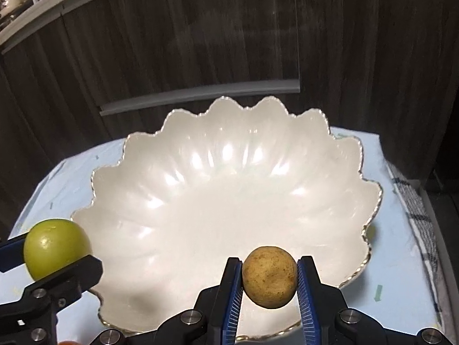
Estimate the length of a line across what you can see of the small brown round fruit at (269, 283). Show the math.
Physical size ~ 2.7 cm
Edge pixels: (269, 246), (269, 308)
Size in the image = 308 - 246 = 62 px
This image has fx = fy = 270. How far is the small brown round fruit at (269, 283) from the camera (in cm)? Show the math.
Distance = focal length * physical size / size in the image = 270 * 2.7 / 62 = 11.8 cm
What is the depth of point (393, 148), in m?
0.725
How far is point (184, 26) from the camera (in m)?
0.506
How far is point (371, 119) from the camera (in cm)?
66.2
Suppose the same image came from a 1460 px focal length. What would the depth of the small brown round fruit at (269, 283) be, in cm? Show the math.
Distance = focal length * physical size / size in the image = 1460 * 2.7 / 62 = 63.6 cm
